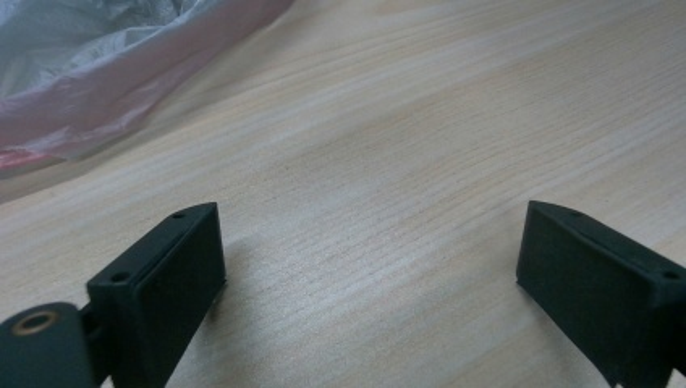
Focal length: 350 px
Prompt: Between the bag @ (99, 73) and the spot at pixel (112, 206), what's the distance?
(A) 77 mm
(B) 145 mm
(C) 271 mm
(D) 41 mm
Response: D

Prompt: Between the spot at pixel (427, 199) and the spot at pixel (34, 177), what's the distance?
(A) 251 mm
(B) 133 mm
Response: B

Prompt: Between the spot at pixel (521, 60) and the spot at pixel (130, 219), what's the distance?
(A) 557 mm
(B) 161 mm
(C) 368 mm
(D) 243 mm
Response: B

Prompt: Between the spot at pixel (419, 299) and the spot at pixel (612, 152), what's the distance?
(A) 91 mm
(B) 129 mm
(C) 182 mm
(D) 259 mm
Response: A

